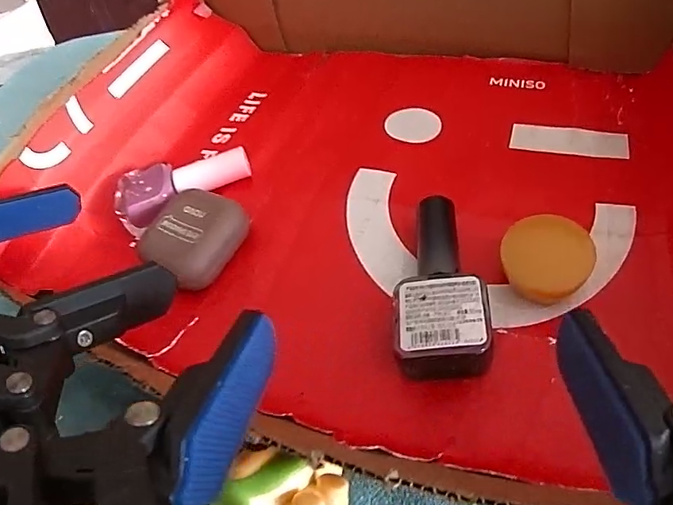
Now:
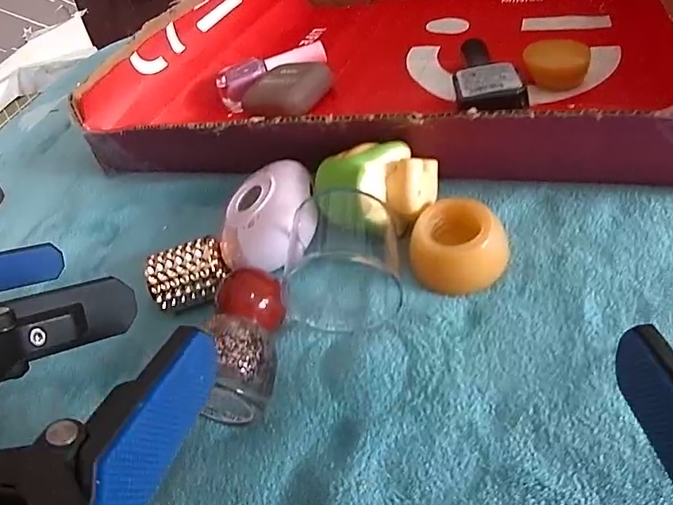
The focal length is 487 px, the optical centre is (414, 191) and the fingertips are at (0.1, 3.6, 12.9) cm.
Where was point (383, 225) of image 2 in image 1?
out of view
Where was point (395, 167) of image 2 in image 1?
[290, 500]
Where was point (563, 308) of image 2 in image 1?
out of view
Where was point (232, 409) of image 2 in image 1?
out of view
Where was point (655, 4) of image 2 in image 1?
out of view
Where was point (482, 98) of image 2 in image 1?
[427, 356]
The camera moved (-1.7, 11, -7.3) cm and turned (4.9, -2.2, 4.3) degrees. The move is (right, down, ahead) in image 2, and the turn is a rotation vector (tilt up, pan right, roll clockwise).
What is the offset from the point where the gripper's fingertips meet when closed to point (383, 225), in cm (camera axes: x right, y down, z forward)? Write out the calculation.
Match in image 1: out of view, so can't triangulate
Estimated depth ≈ 17.6 cm
Right of the camera = (x − centre x) × depth / focal length = (383 − 414) × 17.6 / 487 = -1.1 cm
Down from the camera = (y − centre y) × depth / focal length = (225 − 191) × 17.6 / 487 = 1.2 cm
Offset = (right, down, depth) − fingertips = (-1.1, 1.2, 17.6) − (0.1, 3.6, 12.9) = (-1.2, -2.4, 4.7) cm
Between the fingers? no
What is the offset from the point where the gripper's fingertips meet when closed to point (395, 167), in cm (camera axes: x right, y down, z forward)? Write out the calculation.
Match in image 1: (290, 500)
Lens distortion: too large to triangulate
Estimated depth ≈ 18.2 cm
Right of the camera = (x − centre x) × depth / focal length = (395 − 414) × 18.2 / 487 = -0.7 cm
Down from the camera = (y − centre y) × depth / focal length = (167 − 191) × 18.2 / 487 = -0.9 cm
Offset = (right, down, depth) − fingertips = (-0.7, -0.9, 18.2) − (0.1, 3.6, 12.9) = (-0.8, -4.5, 5.3) cm
Between the fingers? no
